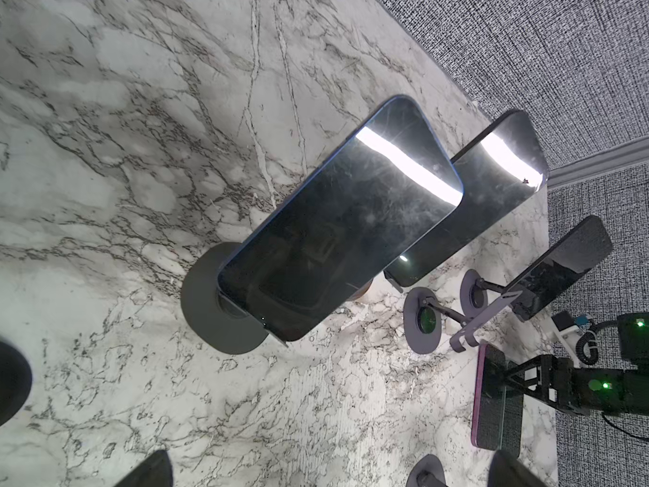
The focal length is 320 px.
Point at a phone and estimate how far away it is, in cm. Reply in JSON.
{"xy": [383, 190], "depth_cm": 17.2}
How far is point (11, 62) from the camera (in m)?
0.18
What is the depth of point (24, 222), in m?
0.18
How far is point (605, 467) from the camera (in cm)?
63.5
